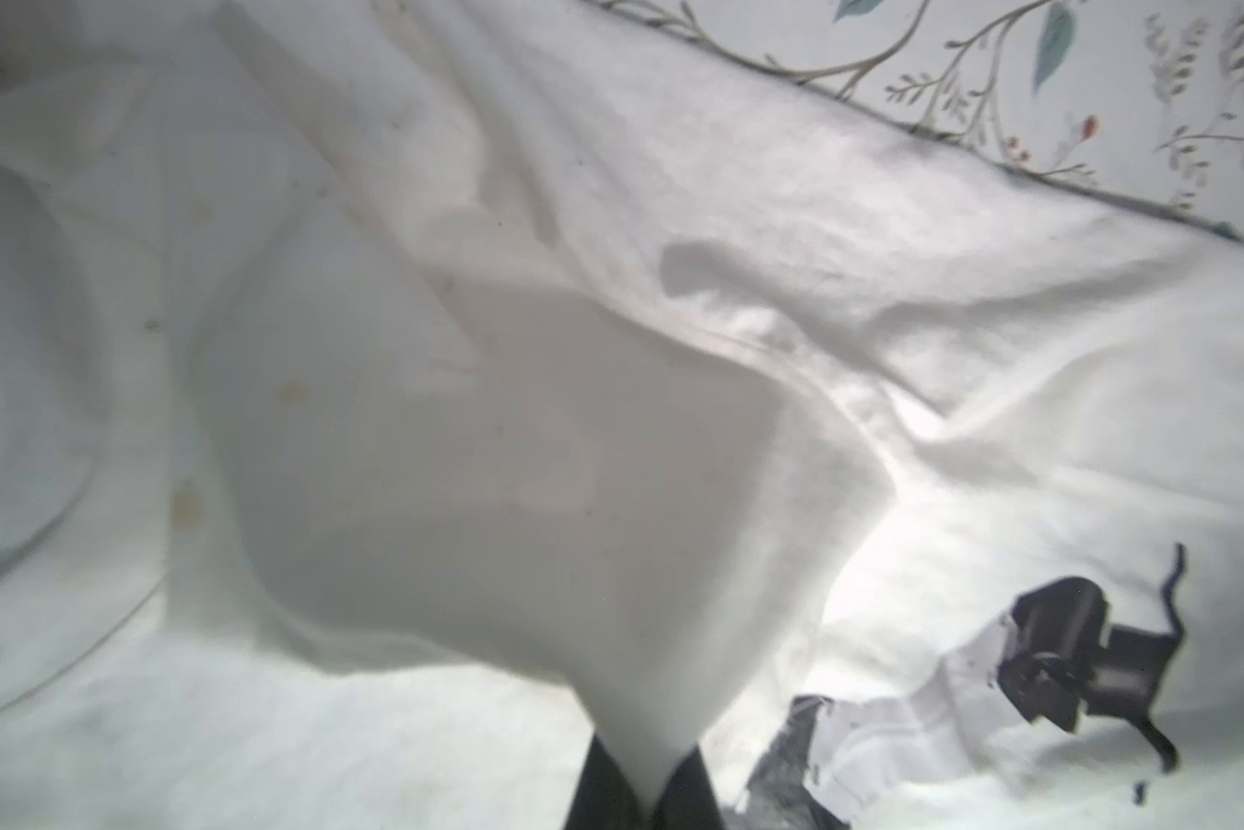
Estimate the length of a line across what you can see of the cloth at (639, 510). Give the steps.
Real size ≈ 16.3 cm
Edge pixels: (639, 28), (639, 791)
Apparent size = 791 - 28 = 763 px
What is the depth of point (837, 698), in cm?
17.3
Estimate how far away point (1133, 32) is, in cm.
18.3
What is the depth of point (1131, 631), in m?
0.21
